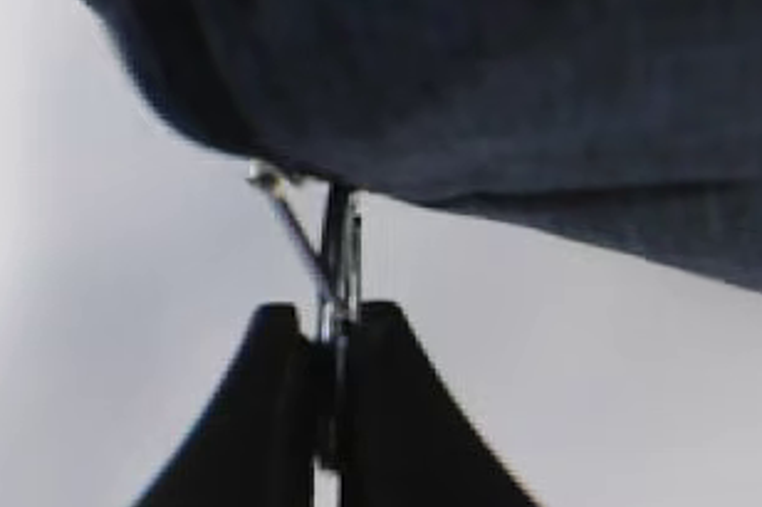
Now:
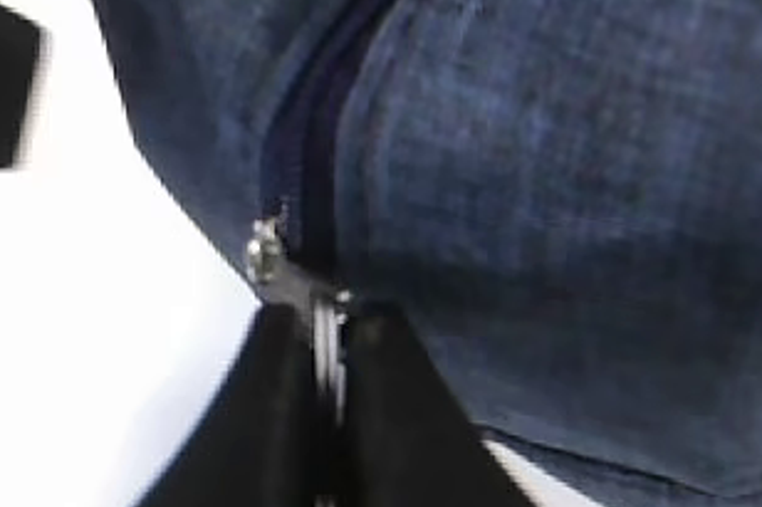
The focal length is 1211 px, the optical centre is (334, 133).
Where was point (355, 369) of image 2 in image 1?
on the gripper
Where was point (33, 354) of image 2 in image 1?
out of view
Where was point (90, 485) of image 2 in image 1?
out of view
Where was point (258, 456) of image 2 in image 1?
on the gripper
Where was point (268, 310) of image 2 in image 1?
on the gripper
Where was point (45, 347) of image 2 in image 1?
out of view
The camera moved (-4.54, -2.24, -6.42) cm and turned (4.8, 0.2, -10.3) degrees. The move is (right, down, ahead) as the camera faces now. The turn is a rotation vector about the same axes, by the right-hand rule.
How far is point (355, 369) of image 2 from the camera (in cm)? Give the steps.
In image 1: it moves with the camera, so can't triangulate
Depth ~ 10.1 cm
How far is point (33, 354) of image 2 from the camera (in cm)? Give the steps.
In image 1: out of view, so can't triangulate
Depth ~ 38.9 cm
